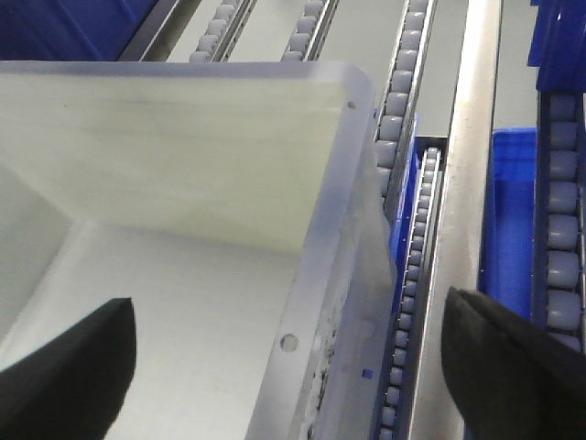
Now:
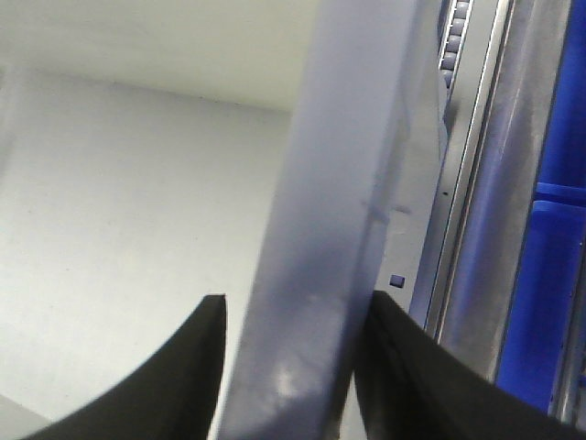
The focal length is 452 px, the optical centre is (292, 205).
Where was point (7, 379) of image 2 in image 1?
out of view
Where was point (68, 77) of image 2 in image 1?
[96, 211]
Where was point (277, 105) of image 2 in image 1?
[267, 226]
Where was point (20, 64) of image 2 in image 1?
[58, 201]
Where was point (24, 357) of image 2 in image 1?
out of view
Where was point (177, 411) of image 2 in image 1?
on the gripper
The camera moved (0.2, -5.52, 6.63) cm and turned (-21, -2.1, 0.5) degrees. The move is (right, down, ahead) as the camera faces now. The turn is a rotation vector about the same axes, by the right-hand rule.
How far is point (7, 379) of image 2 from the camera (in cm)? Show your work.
In image 1: out of view, so can't triangulate
Depth by eye ≈ 35.4 cm
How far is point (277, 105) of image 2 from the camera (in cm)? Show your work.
In image 1: (267, 226)
Lens distortion: small
Without the rotation = (267, 226) rotated by (21, 2.1, -0.5) degrees = (282, 55)
Disparity in y = 55 - 105 = -50 px
Pixels from centre = 55 - 205 = -150 px
Depth = (focal length × move down - pixels from centre × move ahead) / disparity = (452 × (-5.52) - (-150) × 6.63) / (-50) = (-2495.04 - (-994.5)) / (-50) = -1500.54 / (-50) = 30.0 cm
